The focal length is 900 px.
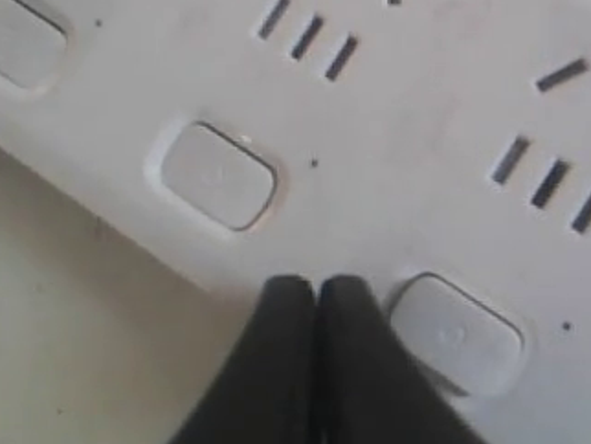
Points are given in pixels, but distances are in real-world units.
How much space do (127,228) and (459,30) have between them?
5.8cm

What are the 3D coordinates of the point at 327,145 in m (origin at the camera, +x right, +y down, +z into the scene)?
(0.005, -0.011, 0.134)

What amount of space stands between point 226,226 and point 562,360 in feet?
0.167

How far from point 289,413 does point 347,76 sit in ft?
0.199

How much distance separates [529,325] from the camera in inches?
4.96

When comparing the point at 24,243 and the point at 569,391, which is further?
the point at 24,243

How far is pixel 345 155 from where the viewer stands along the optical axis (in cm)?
13.4

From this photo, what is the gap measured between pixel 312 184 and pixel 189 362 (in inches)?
1.62

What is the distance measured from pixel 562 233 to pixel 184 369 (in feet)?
0.218

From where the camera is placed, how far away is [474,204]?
130 mm

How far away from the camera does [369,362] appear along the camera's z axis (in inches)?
3.78

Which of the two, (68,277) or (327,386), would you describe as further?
(68,277)

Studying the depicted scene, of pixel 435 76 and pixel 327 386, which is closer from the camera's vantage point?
pixel 327 386

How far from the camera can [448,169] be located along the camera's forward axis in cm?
13.1

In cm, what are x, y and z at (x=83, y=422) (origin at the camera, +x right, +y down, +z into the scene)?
(-3.6, 3.4, 15.6)

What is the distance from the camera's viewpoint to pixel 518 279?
0.417 ft

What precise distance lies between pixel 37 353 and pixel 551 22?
0.101 metres

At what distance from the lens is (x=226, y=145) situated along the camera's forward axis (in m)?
0.137

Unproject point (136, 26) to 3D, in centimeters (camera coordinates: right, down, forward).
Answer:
(-2.5, -3.1, 14.2)

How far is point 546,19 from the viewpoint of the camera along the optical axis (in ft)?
0.436

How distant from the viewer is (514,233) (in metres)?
0.128
